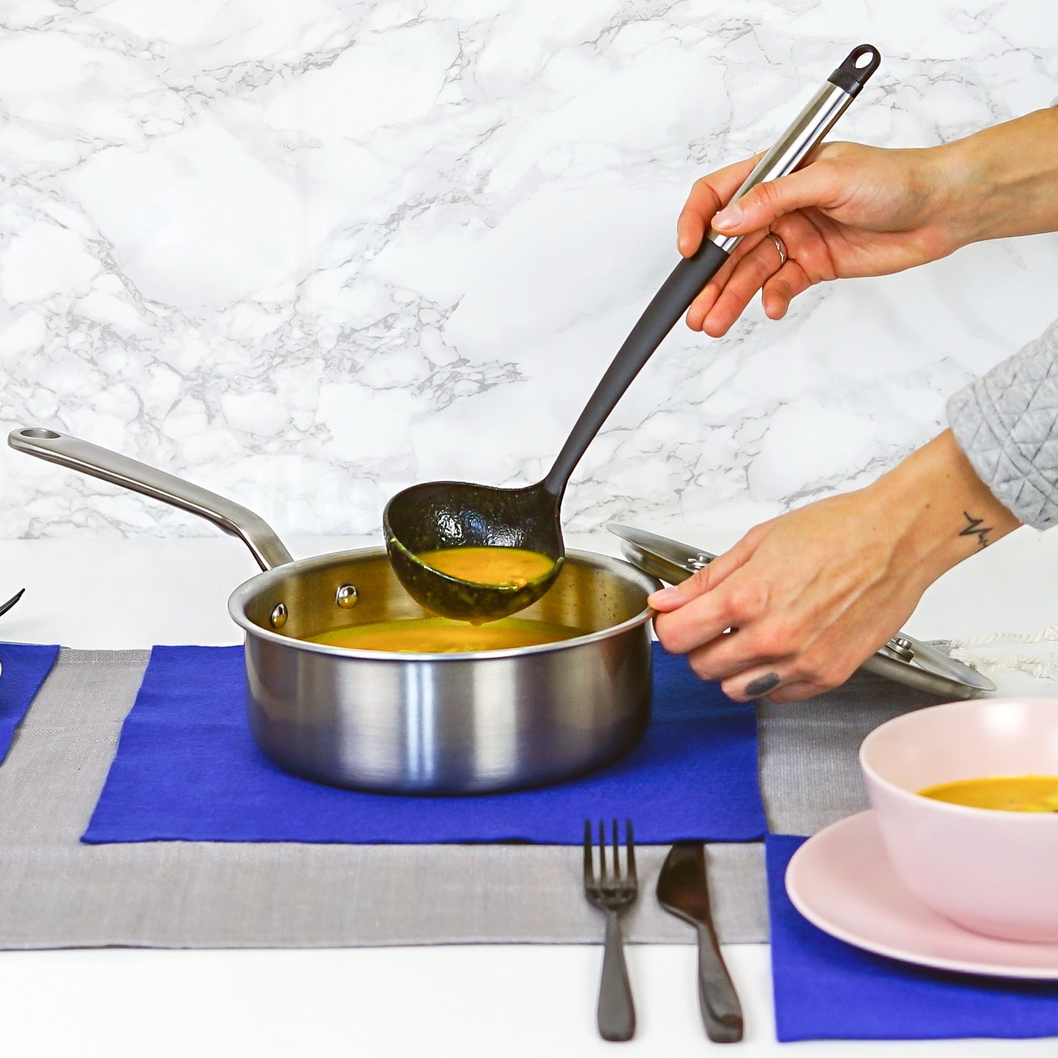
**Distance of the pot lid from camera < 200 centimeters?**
Yes

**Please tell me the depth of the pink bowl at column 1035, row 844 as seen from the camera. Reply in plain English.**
About 84.1 centimeters.

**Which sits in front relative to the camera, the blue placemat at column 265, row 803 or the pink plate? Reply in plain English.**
The closer one is the pink plate.

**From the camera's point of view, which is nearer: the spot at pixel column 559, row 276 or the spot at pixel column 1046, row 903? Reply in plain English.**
I'd say the spot at pixel column 1046, row 903.

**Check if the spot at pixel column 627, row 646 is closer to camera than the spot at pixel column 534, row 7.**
Yes

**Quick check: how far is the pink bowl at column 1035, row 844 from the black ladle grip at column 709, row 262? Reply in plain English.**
I'd say 43.4 centimeters.

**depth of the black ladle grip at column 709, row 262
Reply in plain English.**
I'd say 117.3 centimeters.

